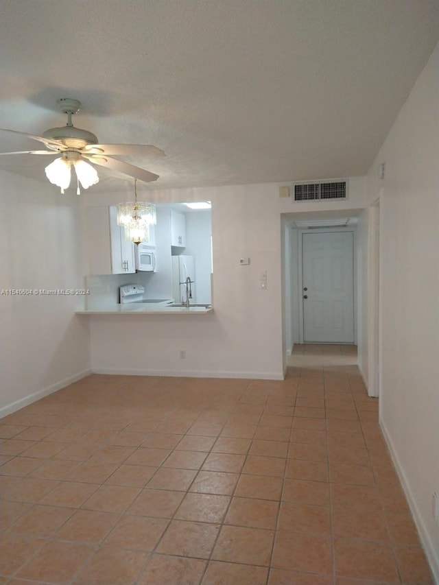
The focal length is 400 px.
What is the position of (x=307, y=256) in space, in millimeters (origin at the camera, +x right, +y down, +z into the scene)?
(1591, -656, 7285)

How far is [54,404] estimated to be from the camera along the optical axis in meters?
4.25

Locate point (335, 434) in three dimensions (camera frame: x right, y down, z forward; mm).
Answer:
(959, 1171, 3328)

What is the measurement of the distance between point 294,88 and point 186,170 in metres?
1.99

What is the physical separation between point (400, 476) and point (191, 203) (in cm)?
411

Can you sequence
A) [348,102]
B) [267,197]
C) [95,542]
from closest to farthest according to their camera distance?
[95,542] → [348,102] → [267,197]

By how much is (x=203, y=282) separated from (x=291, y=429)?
4375 mm

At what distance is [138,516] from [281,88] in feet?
8.38

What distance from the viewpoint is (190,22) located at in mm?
1657

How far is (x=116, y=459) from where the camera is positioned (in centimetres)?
299

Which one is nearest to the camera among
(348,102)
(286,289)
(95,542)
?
(95,542)

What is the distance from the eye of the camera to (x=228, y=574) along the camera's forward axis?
6.07 feet

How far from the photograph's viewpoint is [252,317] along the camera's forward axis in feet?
16.4

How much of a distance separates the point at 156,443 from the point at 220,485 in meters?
0.83

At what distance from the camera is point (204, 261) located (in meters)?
7.47

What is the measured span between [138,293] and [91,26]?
205 inches

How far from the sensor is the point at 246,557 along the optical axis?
1.96m

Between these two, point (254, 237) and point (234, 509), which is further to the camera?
point (254, 237)

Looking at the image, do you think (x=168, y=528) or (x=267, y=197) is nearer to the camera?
(x=168, y=528)

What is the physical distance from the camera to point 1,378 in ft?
12.7

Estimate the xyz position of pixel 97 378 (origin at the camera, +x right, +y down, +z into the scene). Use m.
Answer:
(-1.60, 1.12, 5.26)

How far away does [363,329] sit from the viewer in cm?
491

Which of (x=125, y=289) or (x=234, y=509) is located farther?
(x=125, y=289)
